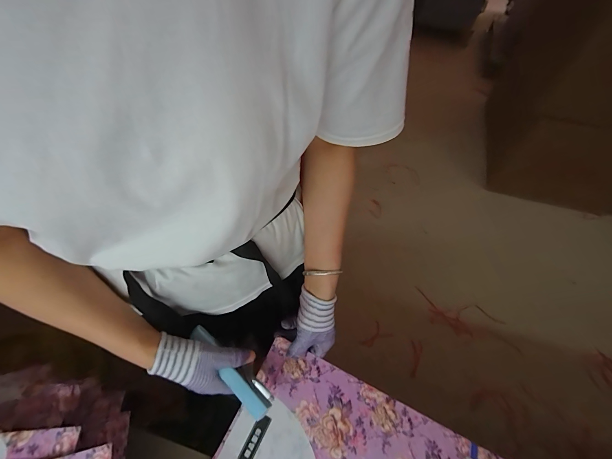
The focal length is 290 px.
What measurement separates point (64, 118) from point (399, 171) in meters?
1.737

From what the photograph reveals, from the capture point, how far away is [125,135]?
172mm

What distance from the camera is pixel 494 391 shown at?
1.139 m

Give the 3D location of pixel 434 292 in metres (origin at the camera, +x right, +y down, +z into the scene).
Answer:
(0.604, 0.296, 1.367)

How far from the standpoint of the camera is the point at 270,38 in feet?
0.575

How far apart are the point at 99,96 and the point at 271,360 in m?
0.416

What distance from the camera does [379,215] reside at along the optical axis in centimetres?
159.2

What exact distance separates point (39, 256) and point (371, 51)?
38.1cm

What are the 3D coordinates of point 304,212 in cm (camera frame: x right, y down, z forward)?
(-0.2, -2.6, 43.5)

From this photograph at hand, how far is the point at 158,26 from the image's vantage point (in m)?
0.142

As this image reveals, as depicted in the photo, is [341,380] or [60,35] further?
[341,380]

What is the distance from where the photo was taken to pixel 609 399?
111.9 cm

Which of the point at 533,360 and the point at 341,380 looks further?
the point at 533,360

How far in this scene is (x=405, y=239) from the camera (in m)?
1.534

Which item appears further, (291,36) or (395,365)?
(395,365)

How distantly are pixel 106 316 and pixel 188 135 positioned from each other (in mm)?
267

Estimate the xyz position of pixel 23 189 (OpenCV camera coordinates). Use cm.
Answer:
(-16.7, -2.4, 17.2)

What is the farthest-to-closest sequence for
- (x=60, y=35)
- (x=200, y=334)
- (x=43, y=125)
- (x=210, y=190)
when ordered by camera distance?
(x=200, y=334)
(x=210, y=190)
(x=43, y=125)
(x=60, y=35)

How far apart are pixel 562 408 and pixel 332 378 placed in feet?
4.096

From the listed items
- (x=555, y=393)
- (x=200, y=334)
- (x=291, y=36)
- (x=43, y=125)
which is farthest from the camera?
(x=555, y=393)

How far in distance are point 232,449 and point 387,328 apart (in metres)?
0.957

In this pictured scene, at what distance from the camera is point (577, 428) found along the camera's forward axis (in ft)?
3.585

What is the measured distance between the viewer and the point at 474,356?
1.189m
